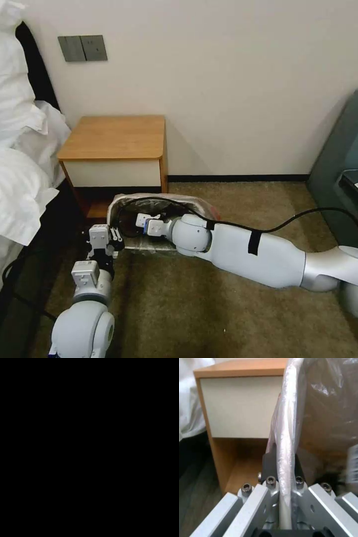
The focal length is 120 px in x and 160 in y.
the spot at (327,505) distance from viewpoint: 0.074 m.
further back: the spot at (220,425) or the spot at (195,466): The spot at (195,466).
lens-to-spot at (206,473) distance: 0.719 m.
camera range to the spot at (231,397): 0.336 m.
Euclidean distance the spot at (220,425) to the spot at (206,473): 0.436 m.
the spot at (251,464) depth (from camera): 0.665 m.
